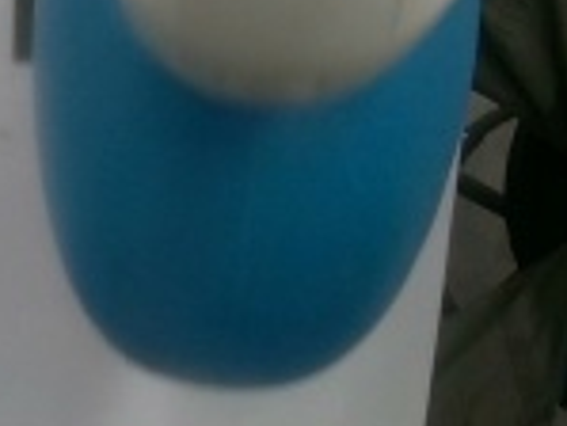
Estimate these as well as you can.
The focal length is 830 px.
By my estimate, point x=298, y=283 is 9.9 cm from the camera.
In this image, the depth of point x=97, y=77 is roughly 8.9 cm.
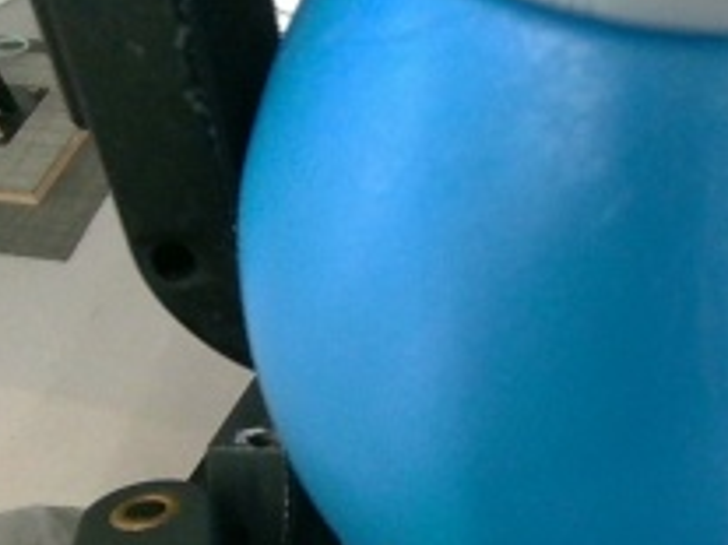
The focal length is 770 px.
By my estimate, the blue bottle @ x=641, y=311 is 4.8 cm from the camera.
In this image, the depth of point x=142, y=332 is roughly 126.4 cm.
